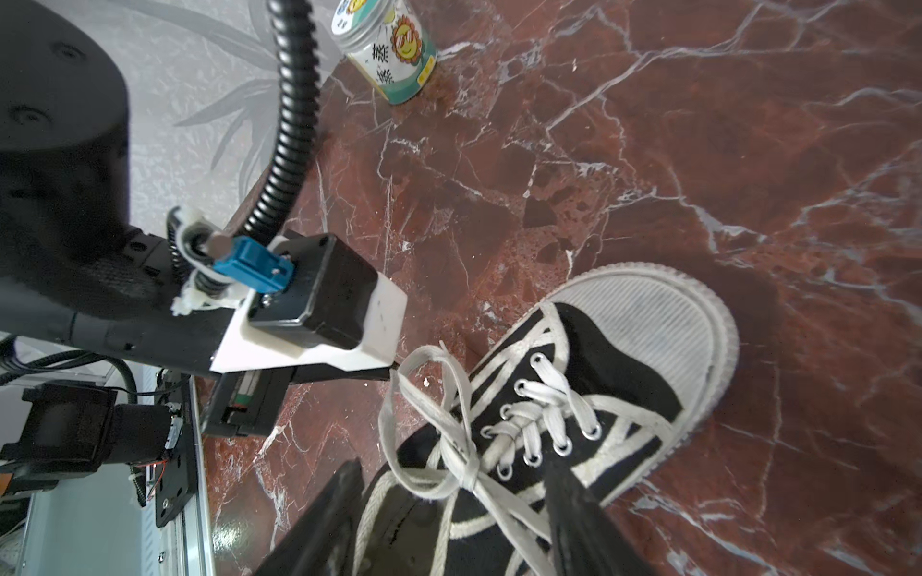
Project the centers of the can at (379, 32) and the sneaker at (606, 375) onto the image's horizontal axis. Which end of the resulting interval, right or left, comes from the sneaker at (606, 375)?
right

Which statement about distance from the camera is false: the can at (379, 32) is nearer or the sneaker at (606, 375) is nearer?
the can is nearer

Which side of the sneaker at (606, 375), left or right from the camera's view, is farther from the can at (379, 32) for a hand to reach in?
right

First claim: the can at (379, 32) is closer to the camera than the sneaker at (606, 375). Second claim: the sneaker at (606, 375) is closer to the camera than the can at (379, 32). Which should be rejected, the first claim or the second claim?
the first claim

